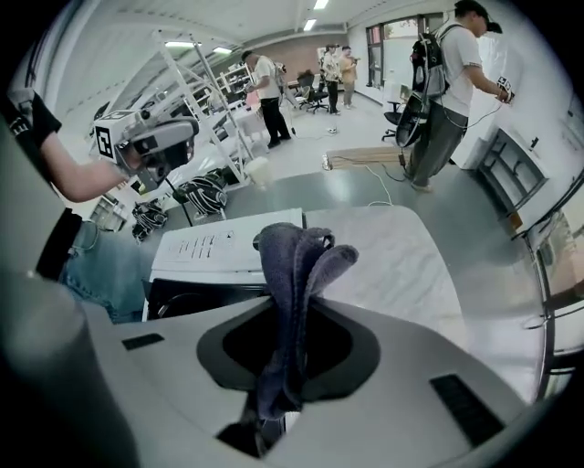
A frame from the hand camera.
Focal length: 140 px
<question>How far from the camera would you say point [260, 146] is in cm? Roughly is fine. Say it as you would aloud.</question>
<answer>Two hundred fifty-six centimetres.</answer>
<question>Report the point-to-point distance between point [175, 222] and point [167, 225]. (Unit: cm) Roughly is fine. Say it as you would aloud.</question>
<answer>Twenty centimetres.</answer>
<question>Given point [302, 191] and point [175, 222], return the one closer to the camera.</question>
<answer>Point [302, 191].</answer>
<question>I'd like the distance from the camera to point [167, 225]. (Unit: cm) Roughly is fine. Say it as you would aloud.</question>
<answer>One hundred fifty-five centimetres.</answer>
